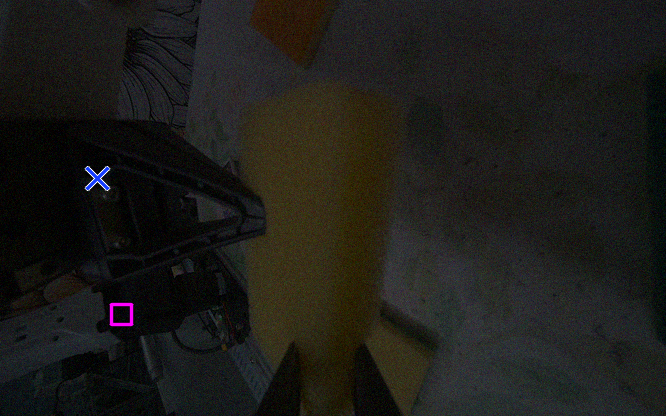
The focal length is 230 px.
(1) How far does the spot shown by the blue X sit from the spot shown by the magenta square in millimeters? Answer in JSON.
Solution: {"answer_mm": 266}
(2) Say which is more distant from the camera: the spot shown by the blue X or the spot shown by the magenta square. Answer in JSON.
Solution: {"answer": "spot shown by the magenta square"}
